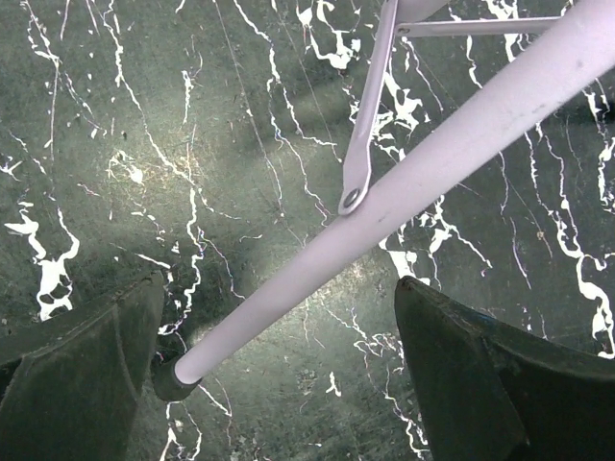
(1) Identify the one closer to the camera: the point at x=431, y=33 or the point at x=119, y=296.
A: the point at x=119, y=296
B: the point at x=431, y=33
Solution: A
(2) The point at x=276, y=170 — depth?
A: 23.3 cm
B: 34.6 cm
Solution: A
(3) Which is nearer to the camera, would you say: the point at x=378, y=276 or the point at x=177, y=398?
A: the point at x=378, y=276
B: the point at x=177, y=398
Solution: B
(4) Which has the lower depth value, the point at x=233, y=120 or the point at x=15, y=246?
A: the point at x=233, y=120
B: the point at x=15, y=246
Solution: B
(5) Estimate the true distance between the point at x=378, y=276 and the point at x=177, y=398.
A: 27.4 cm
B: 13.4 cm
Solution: B
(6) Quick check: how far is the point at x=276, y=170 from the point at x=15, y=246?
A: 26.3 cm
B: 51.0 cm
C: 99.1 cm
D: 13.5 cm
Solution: D
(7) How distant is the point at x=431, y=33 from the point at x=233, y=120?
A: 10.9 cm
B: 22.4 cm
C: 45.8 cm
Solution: A
